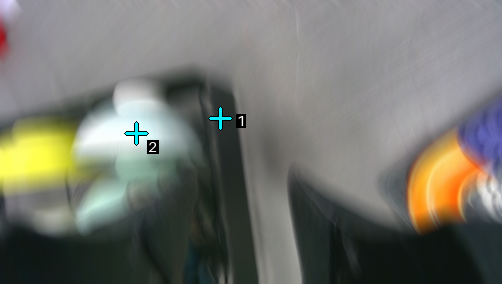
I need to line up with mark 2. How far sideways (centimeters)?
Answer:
7.9cm left.
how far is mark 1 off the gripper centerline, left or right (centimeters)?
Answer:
1.9cm left.
